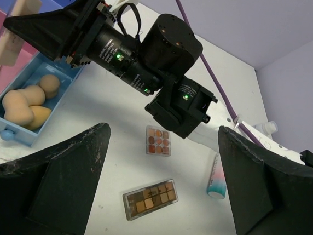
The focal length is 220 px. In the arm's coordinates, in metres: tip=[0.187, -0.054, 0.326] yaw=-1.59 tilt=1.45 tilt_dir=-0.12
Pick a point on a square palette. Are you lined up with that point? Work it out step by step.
Square palette: pixel (158, 139)
Going straight down, the gripper lands at: (56, 188)
Error right in the picture ~ 0.203 m
Error up in the picture ~ 0.136 m
Picture right, in the arm's axes = (cos(yaw), sin(yaw)) = (cos(-1.59), sin(-1.59)) = (-0.019, -1.000)
Picture up, in the arm's axes = (-sin(yaw), cos(yaw)) = (1.000, -0.019)
Move = error right * picture right + error up * picture up = 0.203 * (-0.019, -1.000) + 0.136 * (1.000, -0.019) = (0.132, -0.206) m
New position = tip + move = (0.187, -0.054) + (0.132, -0.206) = (0.319, -0.260) m
Distance to move = sqrt(0.132**2 + (-0.206)**2) = 0.245 m
Lined up (within 0.02 m)? 0.245 >= 0.02, so no
